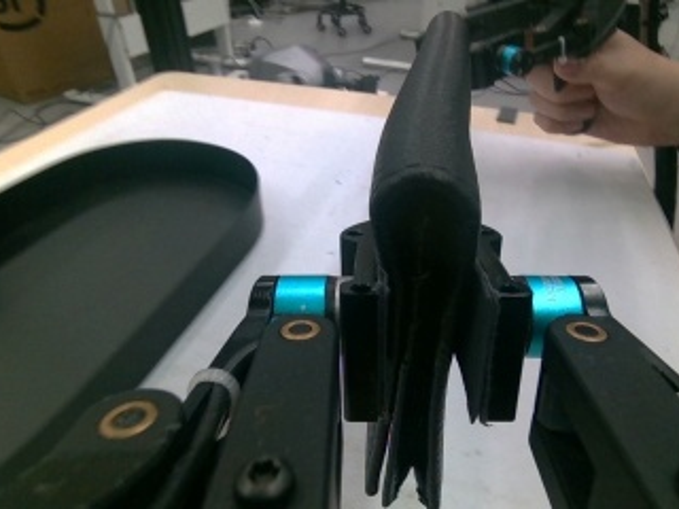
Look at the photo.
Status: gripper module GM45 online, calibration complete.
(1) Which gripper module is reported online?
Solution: The gripper module reported online is GM45.
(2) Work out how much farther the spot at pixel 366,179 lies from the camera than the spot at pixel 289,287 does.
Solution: Approximately 27.9 centimetres.
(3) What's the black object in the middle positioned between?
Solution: It's between the two jaws of the gripper.
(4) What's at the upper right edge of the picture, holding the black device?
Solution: a person's hand
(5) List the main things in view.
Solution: gripper, black held object, black tray, white tabletop, person's hand, cardboard box
